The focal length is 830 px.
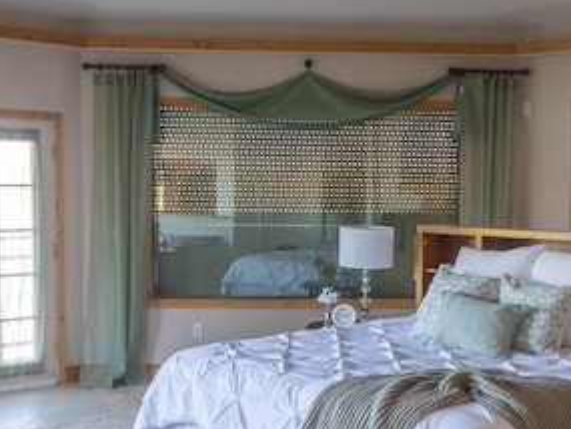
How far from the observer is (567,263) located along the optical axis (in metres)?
4.31

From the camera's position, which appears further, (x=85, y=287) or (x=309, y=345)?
(x=85, y=287)

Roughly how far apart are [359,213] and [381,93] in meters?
0.91

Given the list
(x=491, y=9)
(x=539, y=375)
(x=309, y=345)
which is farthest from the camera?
(x=491, y=9)

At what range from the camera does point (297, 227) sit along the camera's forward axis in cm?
635

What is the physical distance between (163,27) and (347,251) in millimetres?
2263

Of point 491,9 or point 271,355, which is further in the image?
point 491,9

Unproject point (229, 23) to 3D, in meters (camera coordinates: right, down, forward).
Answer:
(-0.41, -1.41, 6.27)

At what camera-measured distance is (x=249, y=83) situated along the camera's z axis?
6.30 meters

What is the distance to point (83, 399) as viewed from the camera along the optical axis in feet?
18.9

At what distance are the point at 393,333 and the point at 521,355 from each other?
804 millimetres

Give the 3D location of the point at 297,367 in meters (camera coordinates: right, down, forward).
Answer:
(0.05, 0.67, 3.63)

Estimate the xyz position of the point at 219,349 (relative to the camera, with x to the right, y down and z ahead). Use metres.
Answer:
(-0.32, 0.65, 4.00)

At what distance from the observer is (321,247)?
6.34m

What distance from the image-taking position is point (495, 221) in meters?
6.05

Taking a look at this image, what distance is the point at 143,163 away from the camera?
20.5ft

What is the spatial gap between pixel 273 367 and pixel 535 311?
1.37 metres

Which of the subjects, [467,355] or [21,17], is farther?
[21,17]

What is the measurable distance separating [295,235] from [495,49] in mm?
2040

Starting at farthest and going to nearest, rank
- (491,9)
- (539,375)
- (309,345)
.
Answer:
(491,9), (309,345), (539,375)

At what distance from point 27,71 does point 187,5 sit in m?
1.23

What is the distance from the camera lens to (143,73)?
20.3 ft

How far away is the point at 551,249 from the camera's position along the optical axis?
15.2 ft
